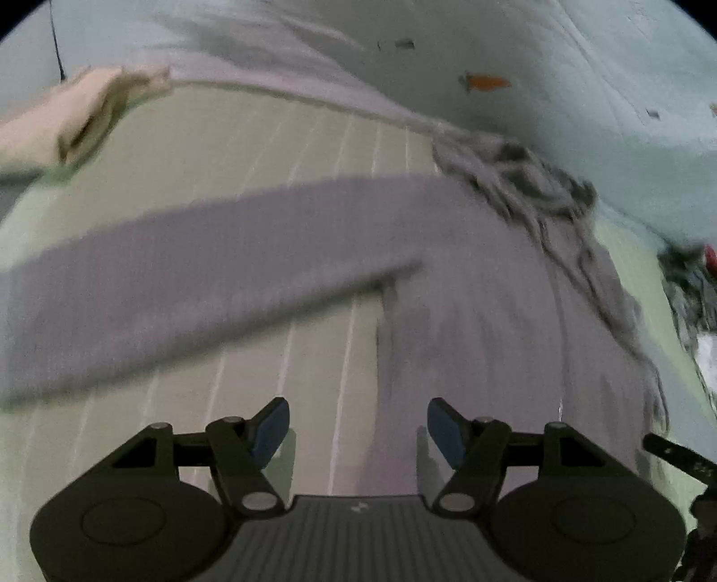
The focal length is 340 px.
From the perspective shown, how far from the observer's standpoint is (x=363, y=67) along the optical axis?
377mm

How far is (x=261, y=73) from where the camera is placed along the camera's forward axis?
14.35 inches

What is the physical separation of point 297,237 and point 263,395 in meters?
0.130

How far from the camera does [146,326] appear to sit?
188 mm

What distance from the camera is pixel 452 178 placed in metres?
0.356

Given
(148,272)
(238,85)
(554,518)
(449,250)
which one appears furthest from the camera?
(238,85)

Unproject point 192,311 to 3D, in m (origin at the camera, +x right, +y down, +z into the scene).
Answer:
(-0.110, -0.008, 0.203)

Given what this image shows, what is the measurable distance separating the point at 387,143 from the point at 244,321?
29.8cm

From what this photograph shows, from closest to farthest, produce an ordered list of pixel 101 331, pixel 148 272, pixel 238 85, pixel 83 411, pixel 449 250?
pixel 83 411 → pixel 101 331 → pixel 148 272 → pixel 449 250 → pixel 238 85

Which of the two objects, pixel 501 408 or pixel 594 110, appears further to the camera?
pixel 594 110

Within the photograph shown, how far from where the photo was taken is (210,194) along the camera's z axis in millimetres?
253

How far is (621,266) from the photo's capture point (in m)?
0.447

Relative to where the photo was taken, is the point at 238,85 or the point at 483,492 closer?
the point at 483,492

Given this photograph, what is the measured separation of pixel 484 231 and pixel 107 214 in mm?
363

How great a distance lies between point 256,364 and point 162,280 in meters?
0.093

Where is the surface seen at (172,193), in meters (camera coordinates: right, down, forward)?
(-0.160, -0.113, 0.242)

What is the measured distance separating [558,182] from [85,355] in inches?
24.69

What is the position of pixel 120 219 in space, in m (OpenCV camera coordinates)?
(-0.196, -0.086, 0.215)

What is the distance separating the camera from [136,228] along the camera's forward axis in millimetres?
217

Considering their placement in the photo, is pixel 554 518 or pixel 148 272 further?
pixel 148 272

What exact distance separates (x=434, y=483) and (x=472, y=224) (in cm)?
25.5

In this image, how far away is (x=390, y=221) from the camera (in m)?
0.297

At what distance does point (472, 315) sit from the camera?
0.264m
